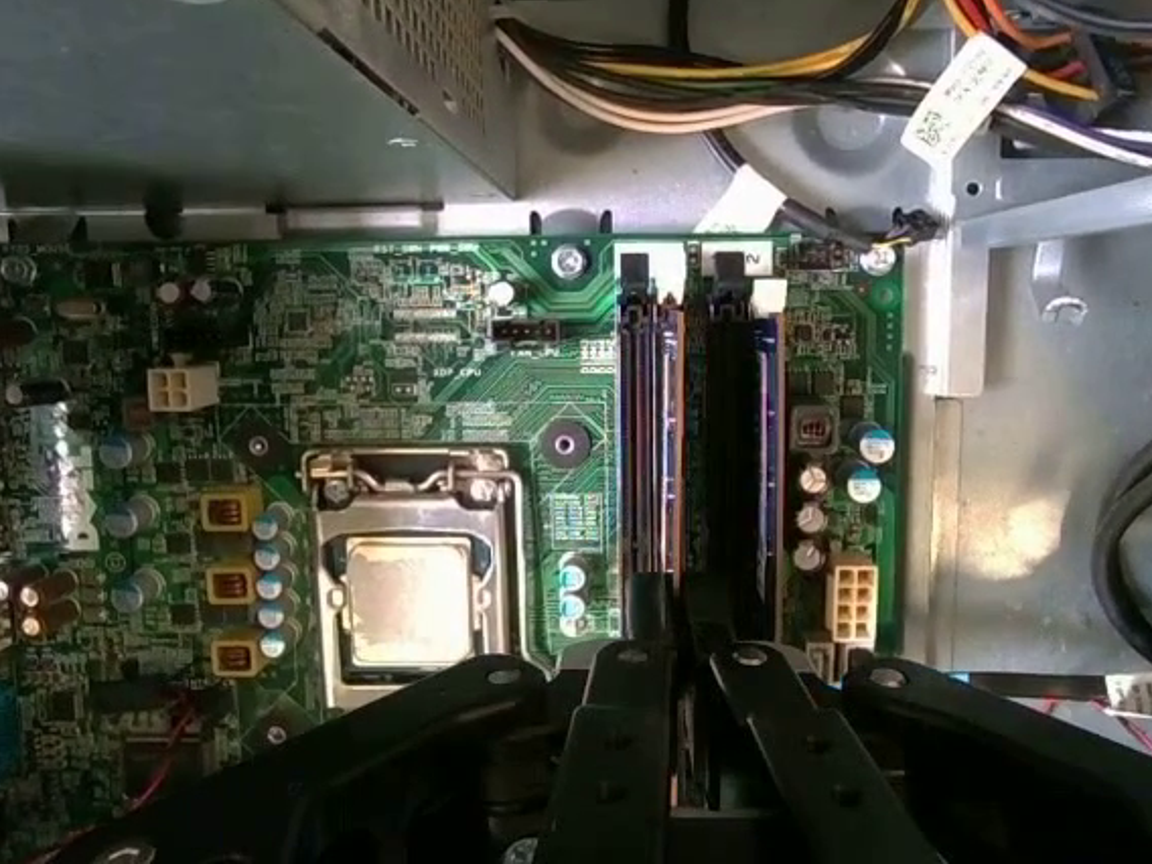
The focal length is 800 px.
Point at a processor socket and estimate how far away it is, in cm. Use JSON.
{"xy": [416, 524], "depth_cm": 19.2}
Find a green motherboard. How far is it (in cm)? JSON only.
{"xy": [280, 479], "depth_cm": 19.6}
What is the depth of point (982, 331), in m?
0.194
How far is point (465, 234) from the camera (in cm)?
19.5
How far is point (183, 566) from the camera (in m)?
0.199
